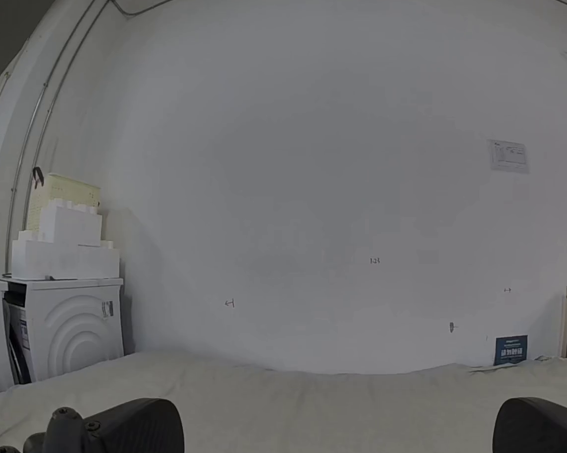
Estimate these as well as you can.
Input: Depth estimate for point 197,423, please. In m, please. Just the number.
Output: 0.584
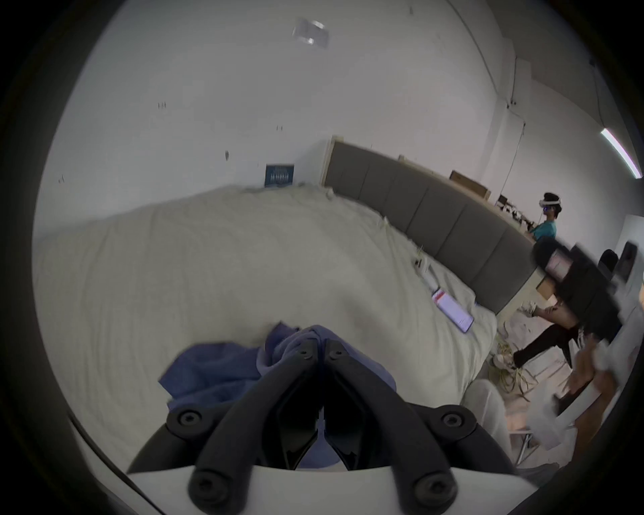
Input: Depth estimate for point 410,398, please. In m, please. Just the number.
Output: 0.284
